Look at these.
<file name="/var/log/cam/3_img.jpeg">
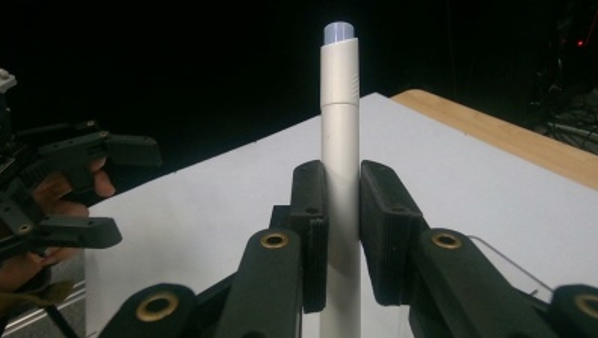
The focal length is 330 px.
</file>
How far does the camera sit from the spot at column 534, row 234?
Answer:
roughly 31.2 cm
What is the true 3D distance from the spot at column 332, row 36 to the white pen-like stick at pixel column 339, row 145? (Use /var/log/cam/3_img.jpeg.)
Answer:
roughly 3.3 cm
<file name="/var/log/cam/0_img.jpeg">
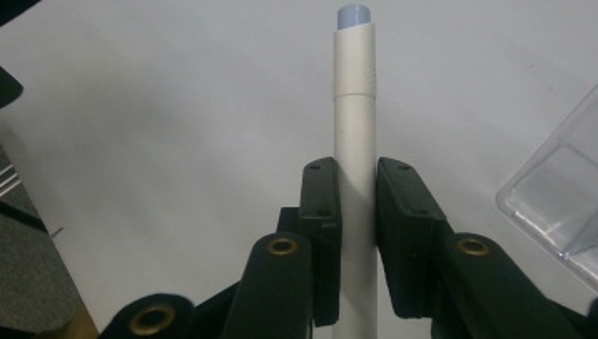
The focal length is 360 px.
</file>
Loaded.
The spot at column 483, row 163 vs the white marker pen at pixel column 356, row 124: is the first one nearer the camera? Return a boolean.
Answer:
false
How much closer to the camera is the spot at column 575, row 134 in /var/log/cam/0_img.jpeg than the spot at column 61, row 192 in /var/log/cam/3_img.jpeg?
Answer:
15.7 cm
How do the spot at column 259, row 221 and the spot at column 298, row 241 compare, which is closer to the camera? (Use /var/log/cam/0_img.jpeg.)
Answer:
the spot at column 298, row 241
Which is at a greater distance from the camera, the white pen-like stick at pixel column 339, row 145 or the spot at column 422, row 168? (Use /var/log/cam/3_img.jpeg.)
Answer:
the spot at column 422, row 168
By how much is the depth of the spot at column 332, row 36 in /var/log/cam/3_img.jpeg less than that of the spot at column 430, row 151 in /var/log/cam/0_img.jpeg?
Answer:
11.5 cm
